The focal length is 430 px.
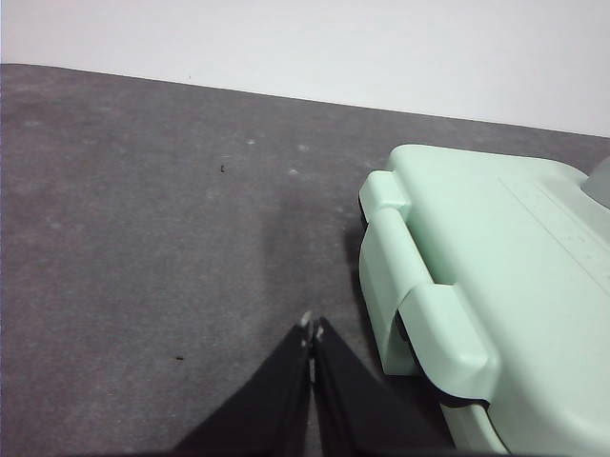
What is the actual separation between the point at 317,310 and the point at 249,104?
1.398 ft

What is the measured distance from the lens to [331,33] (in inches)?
25.21

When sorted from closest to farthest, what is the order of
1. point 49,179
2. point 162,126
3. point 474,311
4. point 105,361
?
point 474,311 < point 105,361 < point 49,179 < point 162,126

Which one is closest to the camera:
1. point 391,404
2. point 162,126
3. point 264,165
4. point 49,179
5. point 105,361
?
point 391,404

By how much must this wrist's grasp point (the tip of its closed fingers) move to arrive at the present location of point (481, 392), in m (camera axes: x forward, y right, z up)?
(0.059, 0.070, -0.039)

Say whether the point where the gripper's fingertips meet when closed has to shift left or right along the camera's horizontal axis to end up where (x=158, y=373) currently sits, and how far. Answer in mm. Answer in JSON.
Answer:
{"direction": "left", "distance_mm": 85}

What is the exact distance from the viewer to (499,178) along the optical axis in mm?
315

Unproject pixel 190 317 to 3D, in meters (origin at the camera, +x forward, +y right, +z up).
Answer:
(0.275, -0.077, -0.056)

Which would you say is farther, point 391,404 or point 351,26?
point 351,26

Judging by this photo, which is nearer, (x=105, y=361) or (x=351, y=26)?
(x=105, y=361)

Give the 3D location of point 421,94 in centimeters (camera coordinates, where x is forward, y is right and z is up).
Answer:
(71.2, 18.0, 22.1)

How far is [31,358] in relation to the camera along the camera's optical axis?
0.233 metres

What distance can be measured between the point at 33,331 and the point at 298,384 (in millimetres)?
222

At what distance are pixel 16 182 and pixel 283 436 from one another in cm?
38.7

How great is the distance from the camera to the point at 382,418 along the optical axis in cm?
7.3

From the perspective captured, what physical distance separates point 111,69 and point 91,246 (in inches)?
16.67

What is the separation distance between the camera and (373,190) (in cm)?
29.8

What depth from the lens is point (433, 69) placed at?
689 millimetres

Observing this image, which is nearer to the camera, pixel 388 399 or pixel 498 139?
pixel 388 399

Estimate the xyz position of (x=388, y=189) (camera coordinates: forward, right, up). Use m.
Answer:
(0.294, 0.052, 0.027)

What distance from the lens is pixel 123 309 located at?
0.271 meters

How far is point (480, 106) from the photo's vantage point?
73.5 cm

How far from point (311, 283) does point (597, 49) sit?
0.678 meters

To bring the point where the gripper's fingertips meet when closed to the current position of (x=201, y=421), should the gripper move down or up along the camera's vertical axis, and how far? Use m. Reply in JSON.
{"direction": "down", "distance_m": 0.068}

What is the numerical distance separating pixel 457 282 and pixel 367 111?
0.524 m

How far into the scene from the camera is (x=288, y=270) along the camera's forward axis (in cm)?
32.8

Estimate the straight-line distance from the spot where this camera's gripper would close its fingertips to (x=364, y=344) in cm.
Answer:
16.4
